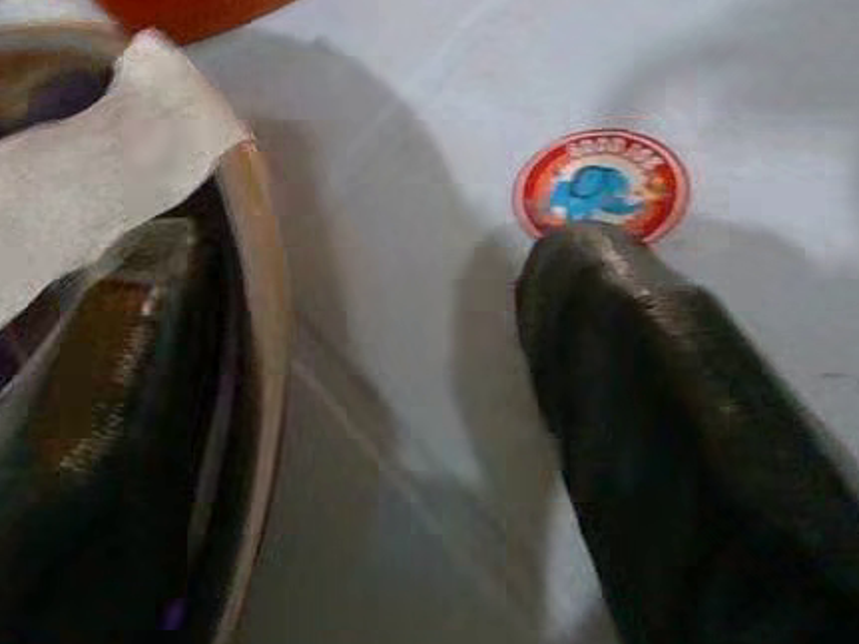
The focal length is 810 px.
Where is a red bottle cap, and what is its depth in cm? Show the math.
Pixel: (598, 180)
Opposite edges: (517, 180), (688, 189)
Apparent size = √((688 - 517)² + (189 - 180)²) = 171 px
Physical size ≈ 2.4 cm
Distance from the camera = focal length · physical size / apparent size = 810 · 2.4 / 171 = 11.4 cm
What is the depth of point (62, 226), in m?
0.115
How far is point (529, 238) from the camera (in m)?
0.115
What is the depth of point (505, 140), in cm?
13.0
